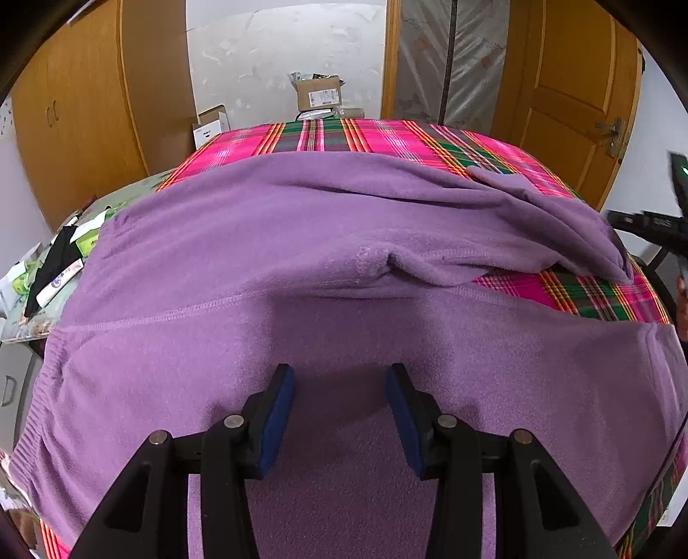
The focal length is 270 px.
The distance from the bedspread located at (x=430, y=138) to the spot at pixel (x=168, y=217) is 0.440m.
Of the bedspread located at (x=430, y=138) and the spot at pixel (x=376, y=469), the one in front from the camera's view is the spot at pixel (x=376, y=469).
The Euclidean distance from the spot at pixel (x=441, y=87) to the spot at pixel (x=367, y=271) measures 1.748m.
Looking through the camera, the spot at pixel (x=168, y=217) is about 0.211m away.
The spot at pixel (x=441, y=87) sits 1.129m from the camera.
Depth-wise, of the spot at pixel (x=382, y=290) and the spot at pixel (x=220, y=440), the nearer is the spot at pixel (x=220, y=440).
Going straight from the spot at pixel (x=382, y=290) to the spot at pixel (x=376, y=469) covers 0.093m.
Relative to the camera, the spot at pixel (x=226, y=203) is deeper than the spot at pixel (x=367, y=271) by 0.106m.
